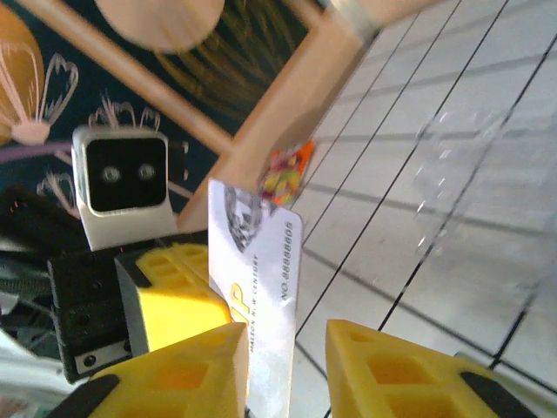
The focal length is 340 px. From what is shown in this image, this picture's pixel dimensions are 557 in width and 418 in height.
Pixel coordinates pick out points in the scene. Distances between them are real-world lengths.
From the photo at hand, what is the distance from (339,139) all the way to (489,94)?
0.254 metres

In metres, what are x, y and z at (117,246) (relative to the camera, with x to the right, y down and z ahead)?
(-0.086, 0.018, 0.182)

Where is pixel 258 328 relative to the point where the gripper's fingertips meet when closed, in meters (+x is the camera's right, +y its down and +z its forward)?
(-0.009, 0.006, 0.026)

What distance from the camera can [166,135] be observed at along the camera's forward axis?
0.679 metres

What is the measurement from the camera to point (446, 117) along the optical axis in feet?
1.374

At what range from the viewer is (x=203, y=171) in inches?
28.34

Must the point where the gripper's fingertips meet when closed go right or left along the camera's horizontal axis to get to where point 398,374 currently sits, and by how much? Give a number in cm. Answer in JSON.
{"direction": "right", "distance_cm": 2.3}

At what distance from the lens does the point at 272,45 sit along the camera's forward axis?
737mm

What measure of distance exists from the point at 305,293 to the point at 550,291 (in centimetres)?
26.2

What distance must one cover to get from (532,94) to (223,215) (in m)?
0.370

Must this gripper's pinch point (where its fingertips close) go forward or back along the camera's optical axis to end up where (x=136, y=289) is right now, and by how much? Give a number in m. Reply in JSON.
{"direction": "forward", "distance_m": 0.048}

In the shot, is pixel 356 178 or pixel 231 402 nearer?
pixel 231 402

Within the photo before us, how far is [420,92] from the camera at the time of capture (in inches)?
19.47

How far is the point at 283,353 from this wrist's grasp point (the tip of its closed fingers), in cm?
1.9

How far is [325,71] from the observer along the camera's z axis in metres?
0.792

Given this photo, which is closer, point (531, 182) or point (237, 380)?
point (237, 380)

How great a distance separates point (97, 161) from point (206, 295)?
0.091 m

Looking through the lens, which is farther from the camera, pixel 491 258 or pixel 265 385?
pixel 491 258

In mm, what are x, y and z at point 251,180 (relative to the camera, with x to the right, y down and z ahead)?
(-60, -71, 761)

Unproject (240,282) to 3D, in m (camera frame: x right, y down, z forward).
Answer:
(-0.013, 0.025, 0.123)

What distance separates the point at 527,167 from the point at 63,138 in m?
0.684

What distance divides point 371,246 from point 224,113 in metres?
0.461

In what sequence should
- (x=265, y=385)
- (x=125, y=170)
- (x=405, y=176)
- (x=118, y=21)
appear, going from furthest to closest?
(x=118, y=21) > (x=405, y=176) > (x=125, y=170) > (x=265, y=385)

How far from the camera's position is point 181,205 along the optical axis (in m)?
0.712

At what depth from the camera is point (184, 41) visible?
26.23 inches

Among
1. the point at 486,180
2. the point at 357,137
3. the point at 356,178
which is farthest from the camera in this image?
the point at 357,137

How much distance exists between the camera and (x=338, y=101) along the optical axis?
0.704 meters
